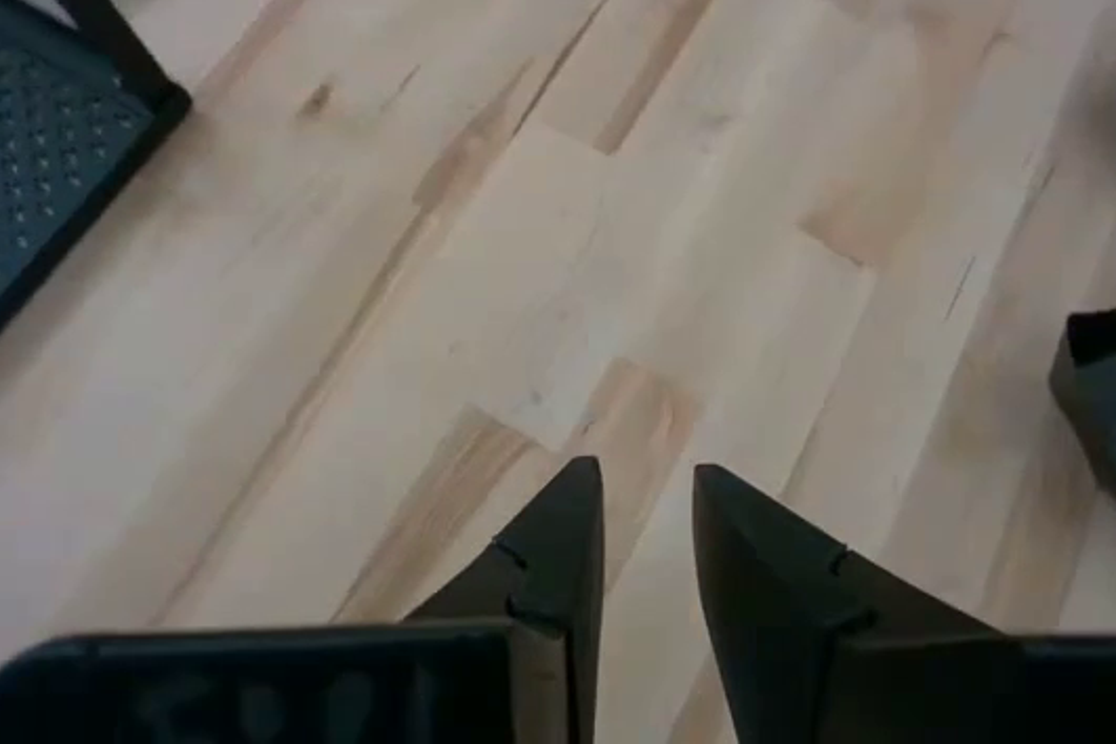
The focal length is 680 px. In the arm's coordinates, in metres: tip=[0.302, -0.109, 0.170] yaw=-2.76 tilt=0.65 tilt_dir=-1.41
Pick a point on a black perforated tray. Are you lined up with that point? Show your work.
Black perforated tray: pixel (49, 101)
Spot straight below the gripper: (553, 536)
Offset right in the picture ≈ -0.217 m
Offset up in the picture ≈ 0.178 m
Picture right, in the arm's axes = (cos(yaw), sin(yaw)) = (cos(-2.76), sin(-2.76)) = (-0.928, -0.372)
Picture up, in the arm's axes = (-sin(yaw), cos(yaw)) = (0.372, -0.928)
Move = offset right × picture right + offset up × picture up = -0.217 × (-0.928, -0.372) + 0.178 × (0.372, -0.928) = (0.268, -0.084) m
Goal = tip + move = (0.302, -0.109) + (0.268, -0.084) = (0.570, -0.193) m
Distance to move = √(0.268² + (-0.084)²) = 0.281 m
Lined up (within 0.02 m)? 0.281 ≥ 0.02, so no
